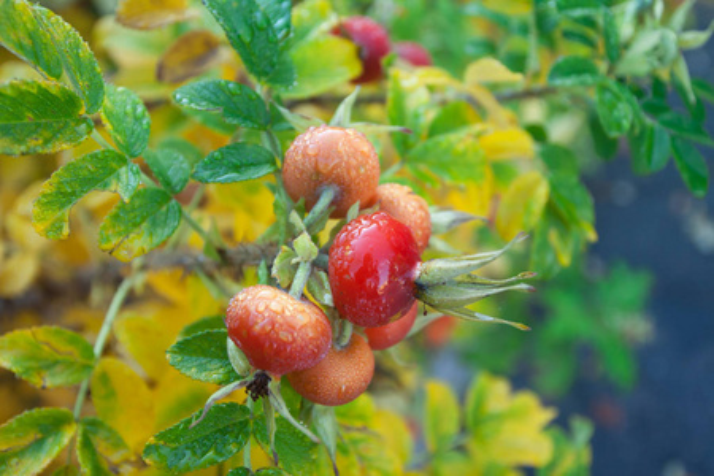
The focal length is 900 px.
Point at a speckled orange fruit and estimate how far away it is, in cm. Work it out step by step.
Position in the image: (278, 329)
Opposite edges: (229, 308), (326, 351)
Span in pixels = √((326 − 229)² + (351 − 308)²) = 106 px
True span ≈ 2.1 cm
Distance from the camera = focal length × true span ÷ span in pixels = 900 × 2.1 ÷ 106 = 17.8 cm
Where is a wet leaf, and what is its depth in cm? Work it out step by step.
Position in the image: (81, 186)
Opposite edges: (32, 221), (127, 159)
Span in pixels = √((127 − 32)² + (221 − 159)²) = 113 px
True span ≈ 2.5 cm
Distance from the camera = focal length × true span ÷ span in pixels = 900 × 2.5 ÷ 113 = 19.9 cm
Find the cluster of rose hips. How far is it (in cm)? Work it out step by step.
Position in the image: (353, 275)
Opposite edges: (308, 399), (378, 157)
Span in pixels = √((378 − 308)² + (399 − 157)²) = 252 px
True span ≈ 5.2 cm
Distance from the camera = focal length × true span ÷ span in pixels = 900 × 5.2 ÷ 252 = 18.6 cm
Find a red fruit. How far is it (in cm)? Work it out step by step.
Position in the image: (373, 270)
Opposite edges: (368, 326), (378, 211)
Span in pixels = √((378 − 368)² + (326 − 211)²) = 115 px
True span ≈ 2.3 cm
Distance from the camera = focal length × true span ÷ span in pixels = 900 × 2.3 ÷ 115 = 18.0 cm
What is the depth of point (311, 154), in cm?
19.7
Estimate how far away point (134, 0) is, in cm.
26.1
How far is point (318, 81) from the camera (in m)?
0.256
